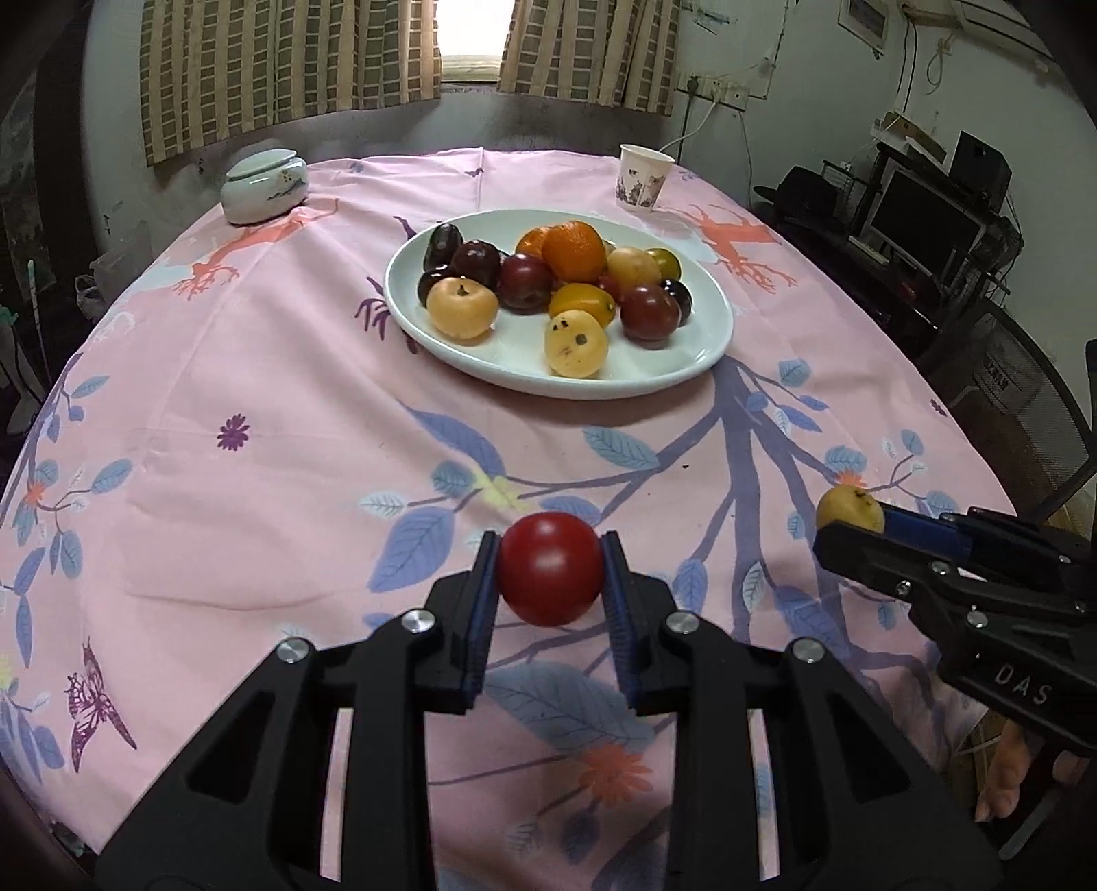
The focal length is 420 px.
width of the red tomato located at (x=550, y=578) (m) = 0.028
depth reading for the white lidded jar located at (x=264, y=186) (m) = 0.387
the paper cup located at (x=643, y=177) depth estimate (m) = 0.450
Euclidean distance the white lidded jar located at (x=264, y=186) to the paper cup located at (x=643, y=177) (m) = 0.495
the red tomato located at (x=550, y=578) depth (m) = 0.101
